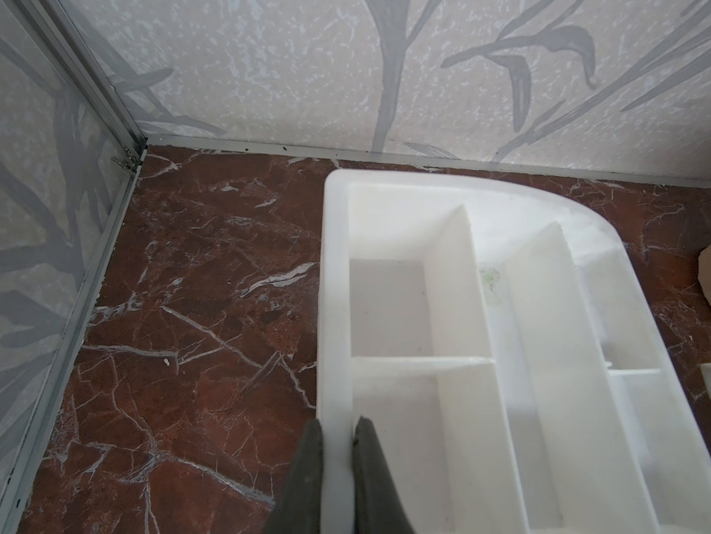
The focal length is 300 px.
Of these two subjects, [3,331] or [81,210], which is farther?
[81,210]

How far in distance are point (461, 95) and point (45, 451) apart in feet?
2.032

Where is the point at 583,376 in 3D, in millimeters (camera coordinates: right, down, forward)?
(112, 51, 153)

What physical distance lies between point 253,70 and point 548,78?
1.264 feet

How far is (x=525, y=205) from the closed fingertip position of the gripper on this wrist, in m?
0.141

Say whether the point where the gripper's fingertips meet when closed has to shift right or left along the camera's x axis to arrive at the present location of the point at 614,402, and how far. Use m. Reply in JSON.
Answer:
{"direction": "right", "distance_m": 0.121}

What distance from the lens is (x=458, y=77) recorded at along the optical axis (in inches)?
15.70

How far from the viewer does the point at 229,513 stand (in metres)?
0.285

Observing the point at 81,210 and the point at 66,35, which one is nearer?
the point at 66,35

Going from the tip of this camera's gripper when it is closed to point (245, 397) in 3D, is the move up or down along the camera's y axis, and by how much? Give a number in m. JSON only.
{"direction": "down", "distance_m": 0.085}

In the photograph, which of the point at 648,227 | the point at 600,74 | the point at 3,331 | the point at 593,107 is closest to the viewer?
the point at 3,331

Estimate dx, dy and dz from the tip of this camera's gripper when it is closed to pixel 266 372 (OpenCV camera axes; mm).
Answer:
(-97, 62, 242)

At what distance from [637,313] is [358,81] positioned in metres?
0.374

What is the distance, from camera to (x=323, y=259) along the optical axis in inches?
4.52

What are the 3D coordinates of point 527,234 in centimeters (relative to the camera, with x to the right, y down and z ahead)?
(9.9, -1.8, 17.9)

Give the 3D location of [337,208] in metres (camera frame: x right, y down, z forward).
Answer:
(-0.008, -0.024, 0.130)

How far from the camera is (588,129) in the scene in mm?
476

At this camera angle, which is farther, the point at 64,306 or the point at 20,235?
the point at 64,306

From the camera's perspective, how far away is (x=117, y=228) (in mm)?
382

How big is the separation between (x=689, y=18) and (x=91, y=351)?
29.58 inches

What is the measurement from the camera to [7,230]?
0.971 feet

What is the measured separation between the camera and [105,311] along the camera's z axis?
0.338 meters

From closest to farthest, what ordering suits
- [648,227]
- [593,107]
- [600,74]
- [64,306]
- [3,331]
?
[3,331] → [64,306] → [600,74] → [593,107] → [648,227]

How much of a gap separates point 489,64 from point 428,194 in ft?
1.115

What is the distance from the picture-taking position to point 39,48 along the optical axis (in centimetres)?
31.2

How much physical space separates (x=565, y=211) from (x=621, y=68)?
383mm

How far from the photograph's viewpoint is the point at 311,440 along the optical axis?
3.26 inches
